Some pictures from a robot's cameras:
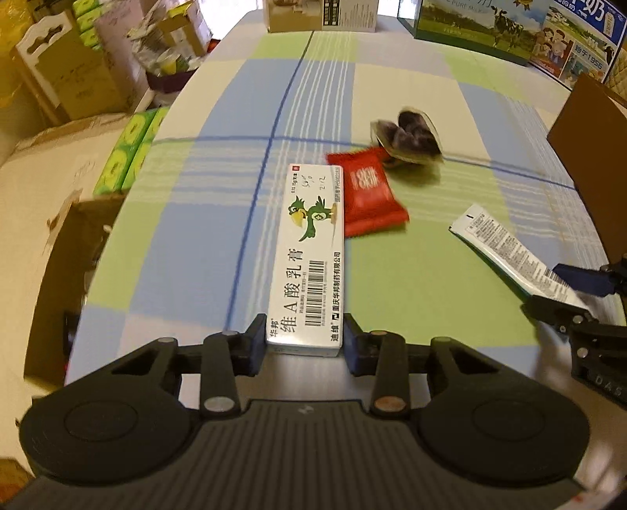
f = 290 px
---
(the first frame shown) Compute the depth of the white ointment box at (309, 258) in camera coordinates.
About 15.9 centimetres.
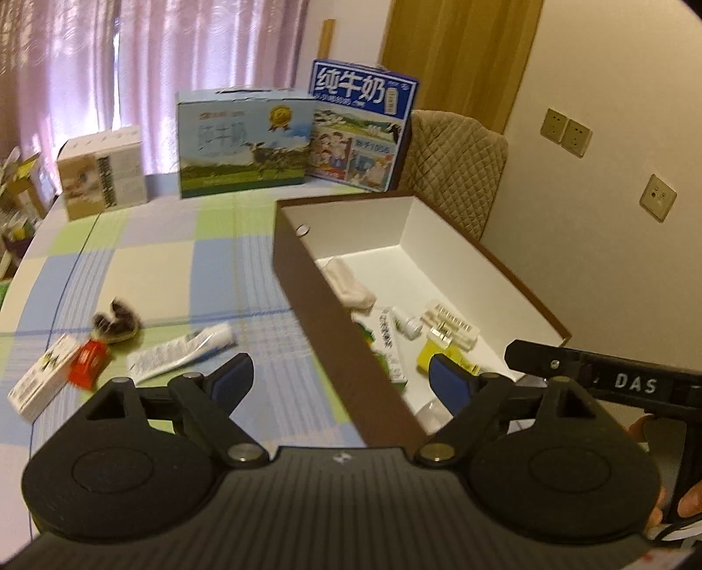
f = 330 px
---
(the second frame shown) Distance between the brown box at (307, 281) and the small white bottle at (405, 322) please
14.7 centimetres or so.
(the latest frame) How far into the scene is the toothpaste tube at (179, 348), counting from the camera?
Estimated at 34.2 centimetres.
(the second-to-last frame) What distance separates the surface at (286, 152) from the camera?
24.0 centimetres, roughly.
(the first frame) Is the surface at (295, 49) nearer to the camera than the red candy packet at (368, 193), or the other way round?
That would be the red candy packet at (368, 193).
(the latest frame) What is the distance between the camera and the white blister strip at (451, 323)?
42.2 centimetres from the camera.
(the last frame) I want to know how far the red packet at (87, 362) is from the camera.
Looks like 27.8 centimetres.
